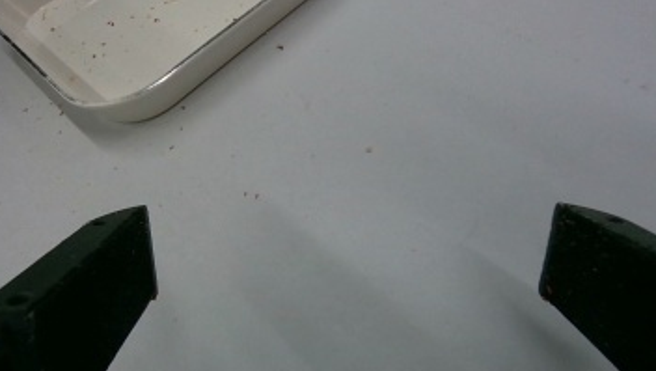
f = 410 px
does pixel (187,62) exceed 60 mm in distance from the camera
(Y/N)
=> Y
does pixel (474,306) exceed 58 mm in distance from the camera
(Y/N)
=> Y
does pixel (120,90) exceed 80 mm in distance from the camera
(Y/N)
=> Y
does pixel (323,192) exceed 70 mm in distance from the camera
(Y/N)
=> Y
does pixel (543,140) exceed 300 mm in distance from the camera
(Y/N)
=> N
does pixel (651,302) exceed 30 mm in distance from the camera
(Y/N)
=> Y
